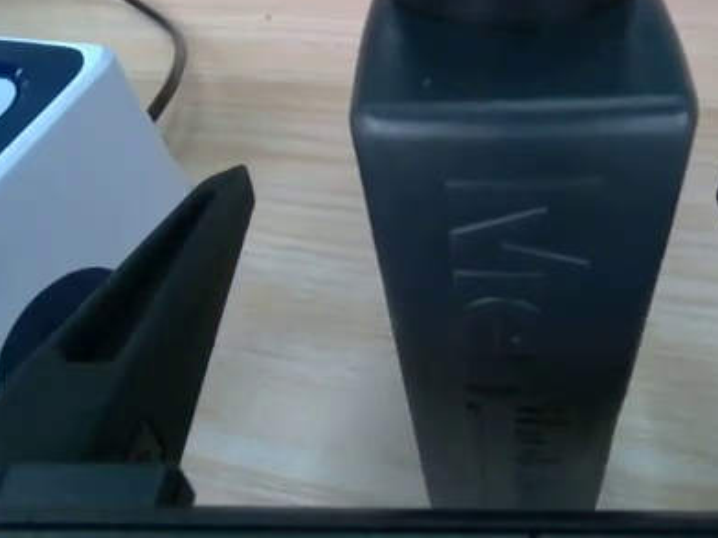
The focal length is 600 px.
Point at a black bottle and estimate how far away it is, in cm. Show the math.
Position in the image: (524, 112)
Endpoints: (366, 192), (678, 192)
Span in the image = 678 - 366 = 312 px
Physical span ~ 3.1 cm
Distance from the camera = focal length * physical span / span in the image = 600 * 3.1 / 312 = 6.0 cm
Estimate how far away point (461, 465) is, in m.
0.10
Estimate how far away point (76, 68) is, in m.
0.13
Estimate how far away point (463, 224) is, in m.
0.06
